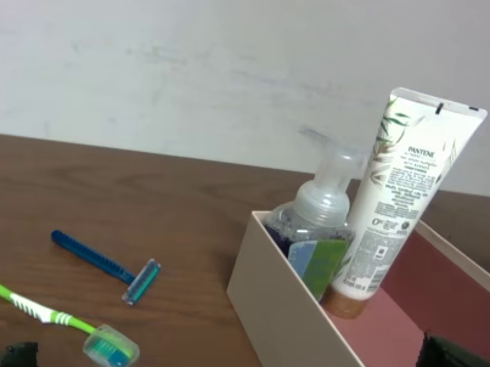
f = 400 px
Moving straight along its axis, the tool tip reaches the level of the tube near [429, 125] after 22.8 cm.
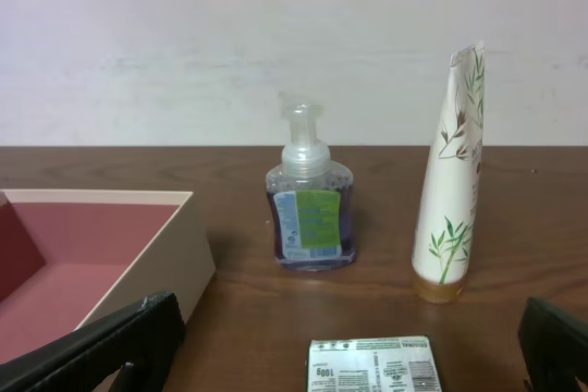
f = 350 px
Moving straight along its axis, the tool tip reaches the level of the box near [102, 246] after 22.7 cm.
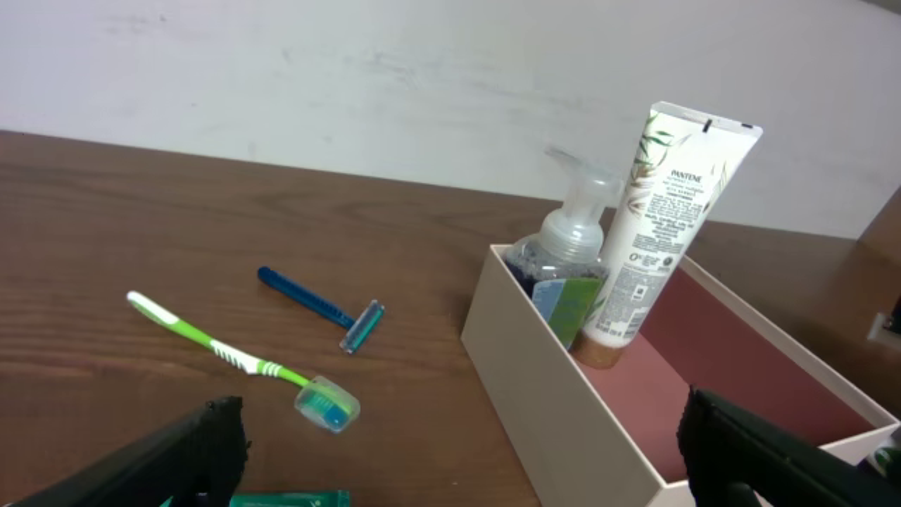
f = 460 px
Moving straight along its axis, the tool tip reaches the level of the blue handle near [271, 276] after 26.2 cm.
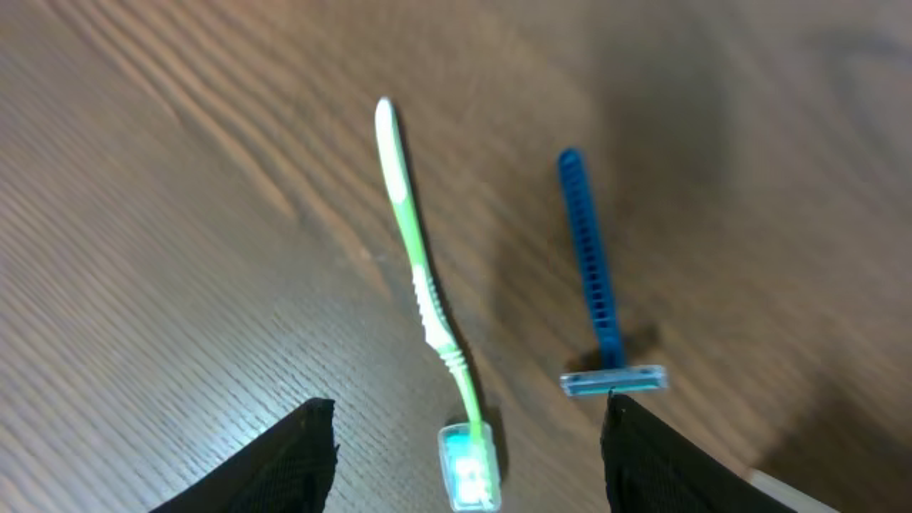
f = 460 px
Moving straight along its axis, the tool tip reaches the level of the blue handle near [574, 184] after 14.4 cm.
